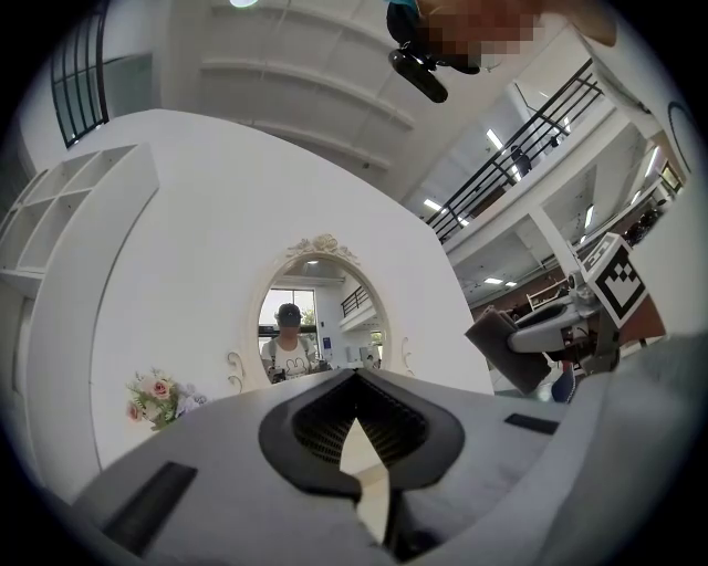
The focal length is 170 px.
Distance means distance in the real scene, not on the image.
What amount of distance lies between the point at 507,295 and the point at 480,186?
4249 mm

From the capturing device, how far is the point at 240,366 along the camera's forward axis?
1.216ft

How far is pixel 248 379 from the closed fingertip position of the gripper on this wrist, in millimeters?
434

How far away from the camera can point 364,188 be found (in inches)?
45.32

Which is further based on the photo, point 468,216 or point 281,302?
point 468,216

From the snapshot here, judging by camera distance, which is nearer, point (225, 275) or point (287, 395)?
point (287, 395)

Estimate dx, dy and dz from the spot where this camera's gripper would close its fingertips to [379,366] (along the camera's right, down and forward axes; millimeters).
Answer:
(95, 268, 486)

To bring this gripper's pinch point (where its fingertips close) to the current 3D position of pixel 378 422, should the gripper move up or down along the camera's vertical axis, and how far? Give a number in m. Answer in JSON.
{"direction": "down", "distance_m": 0.025}

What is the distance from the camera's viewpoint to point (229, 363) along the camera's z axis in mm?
374

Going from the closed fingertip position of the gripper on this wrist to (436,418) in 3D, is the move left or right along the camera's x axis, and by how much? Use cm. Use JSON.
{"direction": "right", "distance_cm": 2.4}

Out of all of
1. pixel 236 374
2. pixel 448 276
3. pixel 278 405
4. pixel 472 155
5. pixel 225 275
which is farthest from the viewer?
pixel 472 155

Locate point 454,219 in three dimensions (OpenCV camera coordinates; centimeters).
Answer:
(215.7, -136.3, 312.1)

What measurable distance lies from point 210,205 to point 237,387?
715mm

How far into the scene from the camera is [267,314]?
49.2 cm

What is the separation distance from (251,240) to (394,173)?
5.336 meters

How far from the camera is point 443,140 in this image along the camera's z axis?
302.1 cm

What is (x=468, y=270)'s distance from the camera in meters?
3.579

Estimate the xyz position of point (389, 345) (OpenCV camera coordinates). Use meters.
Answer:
(0.140, 0.239, 0.605)

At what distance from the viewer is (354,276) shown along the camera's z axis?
0.737 metres

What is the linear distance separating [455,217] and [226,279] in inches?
149.98

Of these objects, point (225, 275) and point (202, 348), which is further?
point (225, 275)

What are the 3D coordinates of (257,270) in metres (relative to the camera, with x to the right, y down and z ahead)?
(-0.340, -0.045, 0.542)

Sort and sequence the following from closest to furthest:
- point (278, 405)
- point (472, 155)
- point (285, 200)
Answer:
point (278, 405) < point (285, 200) < point (472, 155)

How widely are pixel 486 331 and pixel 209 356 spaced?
64.1 centimetres

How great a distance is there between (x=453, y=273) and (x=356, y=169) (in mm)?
4661

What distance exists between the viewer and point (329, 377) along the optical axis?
9.2 centimetres

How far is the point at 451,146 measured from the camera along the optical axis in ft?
9.851
